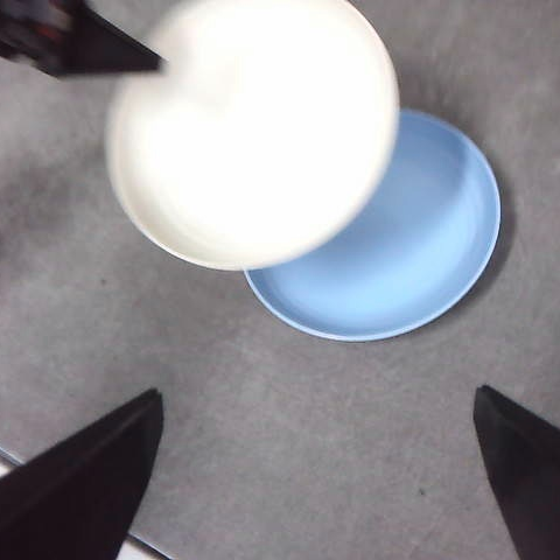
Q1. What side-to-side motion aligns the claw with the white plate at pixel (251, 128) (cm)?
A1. 4.7 centimetres to the left, more or less.

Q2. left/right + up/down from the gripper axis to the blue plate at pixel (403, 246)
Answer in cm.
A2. Move the gripper 6.5 centimetres to the right and 5.1 centimetres down.

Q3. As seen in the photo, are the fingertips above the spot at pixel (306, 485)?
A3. Yes.

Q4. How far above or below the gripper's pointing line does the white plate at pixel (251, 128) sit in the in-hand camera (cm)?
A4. I'd say 3.7 centimetres up.

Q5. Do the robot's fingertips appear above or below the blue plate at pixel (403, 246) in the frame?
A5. The robot's fingertips appear below the blue plate at pixel (403, 246) in the frame.

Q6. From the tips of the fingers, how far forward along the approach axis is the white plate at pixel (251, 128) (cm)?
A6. Something like 27.5 centimetres.

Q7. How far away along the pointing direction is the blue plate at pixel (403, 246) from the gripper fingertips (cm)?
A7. Something like 28.1 centimetres.

